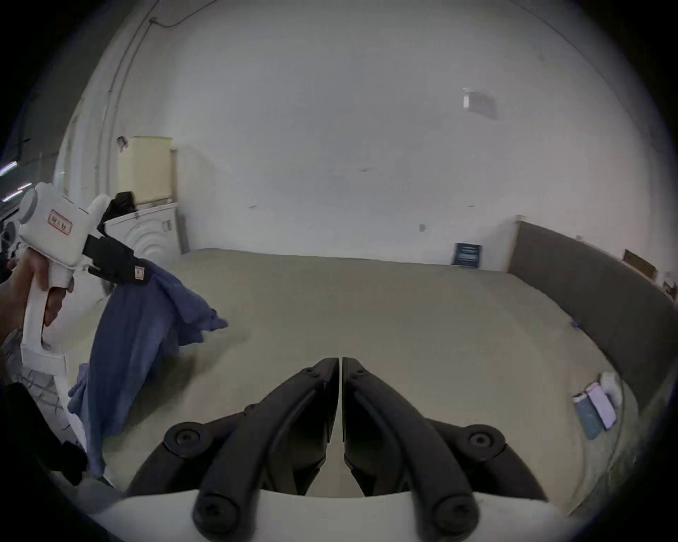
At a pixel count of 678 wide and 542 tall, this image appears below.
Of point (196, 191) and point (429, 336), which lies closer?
point (429, 336)

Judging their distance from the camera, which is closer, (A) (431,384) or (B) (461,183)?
(A) (431,384)

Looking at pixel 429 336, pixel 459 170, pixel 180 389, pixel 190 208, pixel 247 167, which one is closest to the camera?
pixel 180 389

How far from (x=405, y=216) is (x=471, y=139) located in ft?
1.961

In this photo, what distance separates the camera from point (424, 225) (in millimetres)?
979

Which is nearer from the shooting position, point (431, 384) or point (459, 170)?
point (431, 384)

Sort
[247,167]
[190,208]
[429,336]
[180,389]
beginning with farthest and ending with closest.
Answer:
[190,208] → [247,167] → [429,336] → [180,389]

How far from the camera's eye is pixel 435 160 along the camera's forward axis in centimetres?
84.5

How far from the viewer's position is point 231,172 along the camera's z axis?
3.281 feet

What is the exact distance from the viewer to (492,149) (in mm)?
753

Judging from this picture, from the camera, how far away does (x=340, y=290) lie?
690 millimetres

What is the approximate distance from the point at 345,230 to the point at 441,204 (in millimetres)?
535

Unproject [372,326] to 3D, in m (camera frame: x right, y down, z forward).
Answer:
(0.087, 0.143, 0.503)

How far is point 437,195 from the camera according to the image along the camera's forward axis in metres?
0.912

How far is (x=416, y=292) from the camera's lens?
27.03 inches

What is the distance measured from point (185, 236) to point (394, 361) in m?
1.575

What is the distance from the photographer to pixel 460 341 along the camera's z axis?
42.9 cm

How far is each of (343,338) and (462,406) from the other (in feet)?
0.988

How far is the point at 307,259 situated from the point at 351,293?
0.418 metres

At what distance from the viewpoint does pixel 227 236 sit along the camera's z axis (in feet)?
3.786

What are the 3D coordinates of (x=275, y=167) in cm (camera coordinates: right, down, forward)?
(-34.7, -56.8, 96.7)

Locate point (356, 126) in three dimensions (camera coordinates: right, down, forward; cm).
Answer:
(8.7, -73.1, 83.7)

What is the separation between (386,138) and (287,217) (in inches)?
26.26
